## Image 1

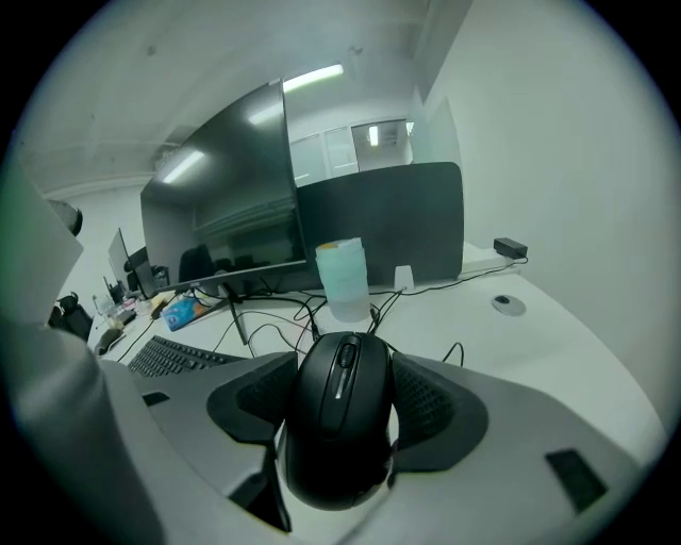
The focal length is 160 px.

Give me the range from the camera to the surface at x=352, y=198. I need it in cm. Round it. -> About 33 centimeters
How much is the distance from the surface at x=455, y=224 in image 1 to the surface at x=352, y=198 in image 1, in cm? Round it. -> About 24 centimeters
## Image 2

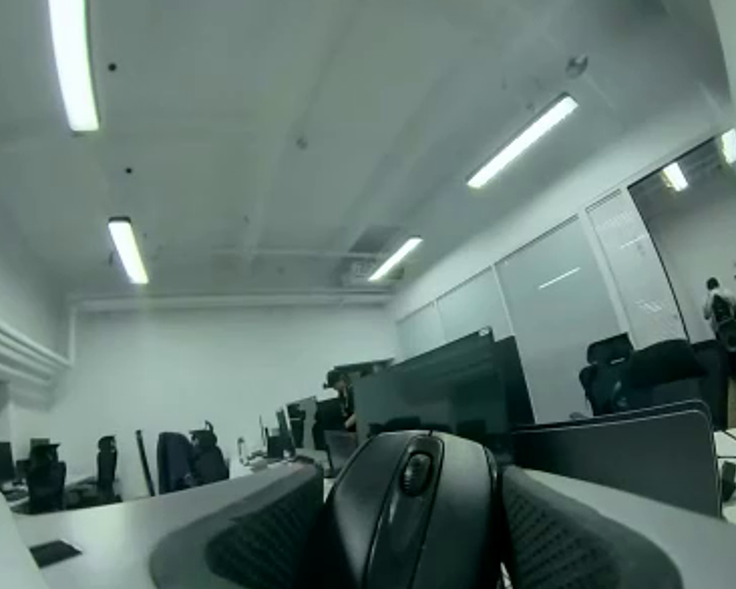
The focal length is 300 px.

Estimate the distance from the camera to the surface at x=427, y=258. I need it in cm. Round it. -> About 528 centimeters
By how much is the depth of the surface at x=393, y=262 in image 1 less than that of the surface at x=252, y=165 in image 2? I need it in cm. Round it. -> 301 centimeters
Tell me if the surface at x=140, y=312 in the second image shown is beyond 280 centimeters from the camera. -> Yes
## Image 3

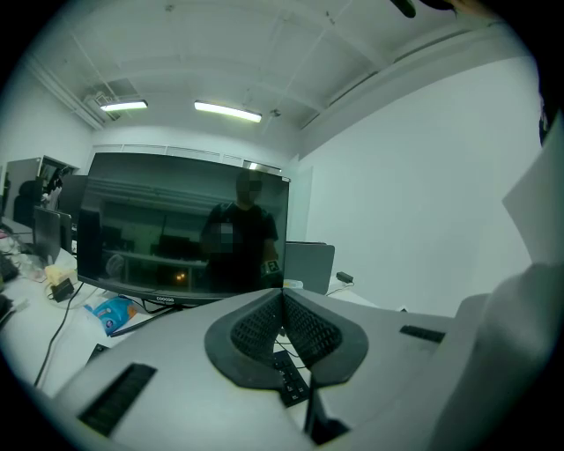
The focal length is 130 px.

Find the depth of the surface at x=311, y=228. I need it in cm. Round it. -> About 251 centimeters
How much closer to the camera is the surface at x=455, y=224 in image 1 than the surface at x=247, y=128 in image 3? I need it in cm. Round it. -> 277 centimeters
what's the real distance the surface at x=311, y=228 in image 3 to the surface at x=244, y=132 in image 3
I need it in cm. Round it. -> About 304 centimeters
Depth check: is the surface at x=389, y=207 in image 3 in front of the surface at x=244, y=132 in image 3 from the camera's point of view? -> Yes
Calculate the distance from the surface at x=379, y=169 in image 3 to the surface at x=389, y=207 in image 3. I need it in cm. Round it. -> About 50 centimeters
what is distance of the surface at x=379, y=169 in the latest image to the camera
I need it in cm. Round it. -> About 137 centimeters
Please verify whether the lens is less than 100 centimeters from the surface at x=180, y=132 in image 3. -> No
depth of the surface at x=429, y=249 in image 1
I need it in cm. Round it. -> About 35 centimeters
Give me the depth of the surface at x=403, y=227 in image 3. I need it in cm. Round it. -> About 110 centimeters
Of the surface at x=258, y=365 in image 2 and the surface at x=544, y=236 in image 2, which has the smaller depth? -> The surface at x=544, y=236 in image 2
